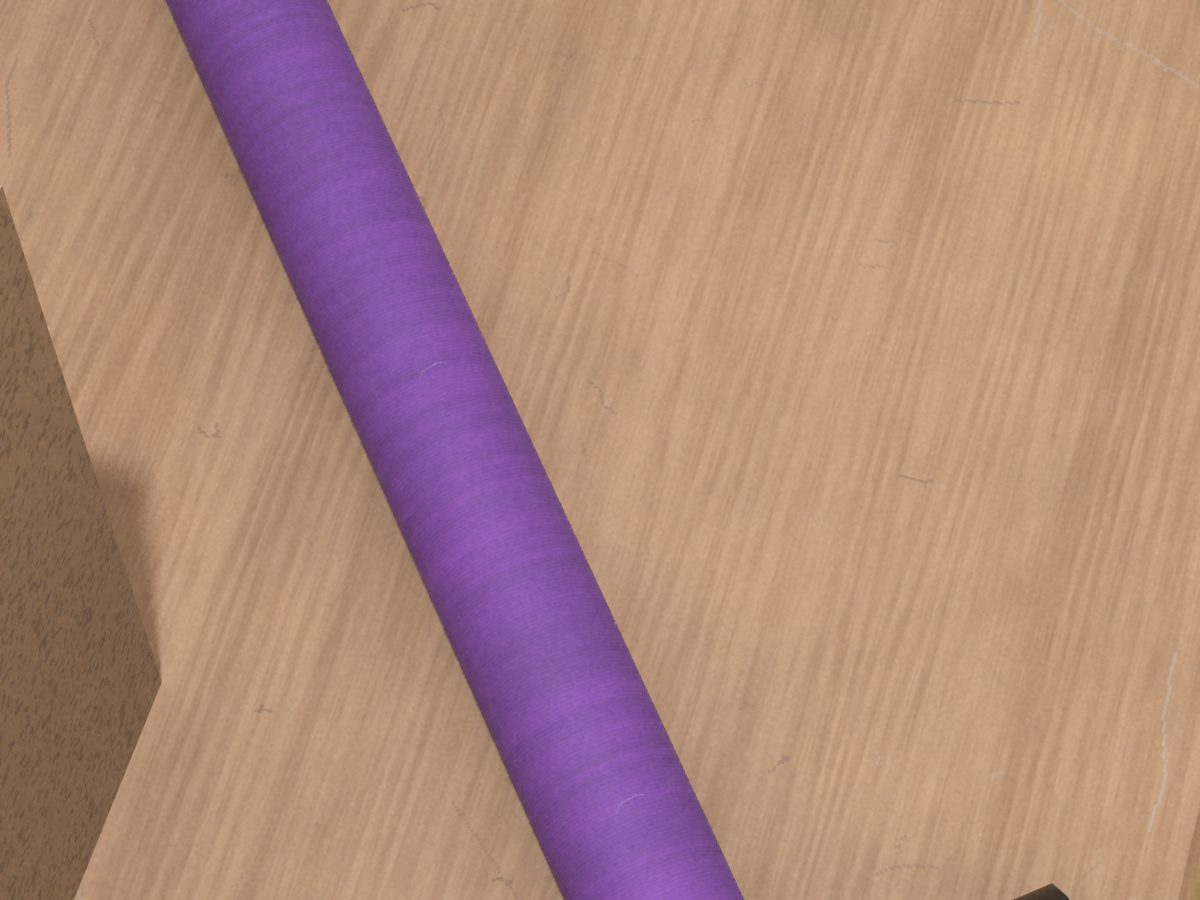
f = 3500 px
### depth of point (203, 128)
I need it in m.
0.596 meters

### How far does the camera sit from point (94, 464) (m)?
0.571 meters

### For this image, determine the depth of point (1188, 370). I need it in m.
0.579 meters

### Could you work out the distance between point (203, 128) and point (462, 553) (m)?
0.101 meters

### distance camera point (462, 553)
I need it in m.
0.540 meters

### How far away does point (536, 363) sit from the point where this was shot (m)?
0.579 meters

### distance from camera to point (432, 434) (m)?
0.546 meters

